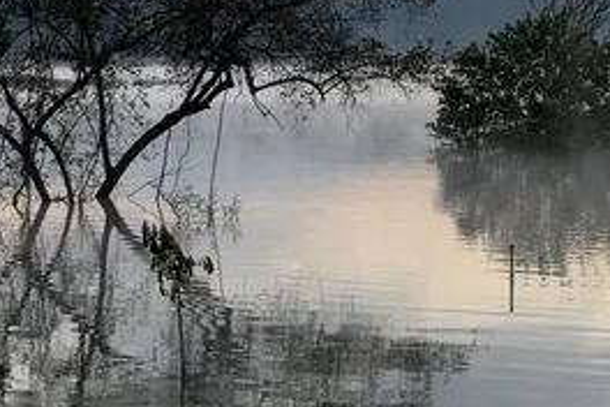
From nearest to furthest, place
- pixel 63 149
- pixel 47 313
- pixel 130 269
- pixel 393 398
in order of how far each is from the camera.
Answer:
1. pixel 393 398
2. pixel 47 313
3. pixel 130 269
4. pixel 63 149

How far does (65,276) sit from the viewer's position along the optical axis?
2392 centimetres

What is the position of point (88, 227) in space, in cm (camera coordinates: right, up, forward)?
(-332, -37, 3113)

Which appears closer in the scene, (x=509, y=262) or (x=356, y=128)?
(x=509, y=262)

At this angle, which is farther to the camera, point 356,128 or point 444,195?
point 356,128

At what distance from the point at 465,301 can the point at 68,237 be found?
30.1 feet

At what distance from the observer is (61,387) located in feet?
50.6

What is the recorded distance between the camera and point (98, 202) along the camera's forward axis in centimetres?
3653

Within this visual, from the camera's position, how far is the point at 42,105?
35.7m

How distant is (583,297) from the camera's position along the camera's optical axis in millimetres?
22312

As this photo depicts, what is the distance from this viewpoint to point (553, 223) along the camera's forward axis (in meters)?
32.6

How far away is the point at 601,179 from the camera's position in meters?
45.5

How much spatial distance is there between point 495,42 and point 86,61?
2638 centimetres

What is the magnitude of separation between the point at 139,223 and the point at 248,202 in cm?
520

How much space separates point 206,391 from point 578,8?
55788 mm

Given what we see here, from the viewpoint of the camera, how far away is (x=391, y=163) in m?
52.7

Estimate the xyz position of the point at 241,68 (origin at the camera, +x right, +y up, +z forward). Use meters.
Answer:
(-1.11, 2.36, 35.33)

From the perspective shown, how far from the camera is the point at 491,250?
91.3 feet

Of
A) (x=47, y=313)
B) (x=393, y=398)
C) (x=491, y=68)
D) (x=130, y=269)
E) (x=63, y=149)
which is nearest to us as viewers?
(x=393, y=398)

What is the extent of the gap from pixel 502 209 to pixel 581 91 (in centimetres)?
2568

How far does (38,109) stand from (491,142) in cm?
2676

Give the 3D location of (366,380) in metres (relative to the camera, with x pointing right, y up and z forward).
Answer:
(0.48, -1.40, 16.19)

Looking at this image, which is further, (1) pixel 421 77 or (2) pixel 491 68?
(2) pixel 491 68
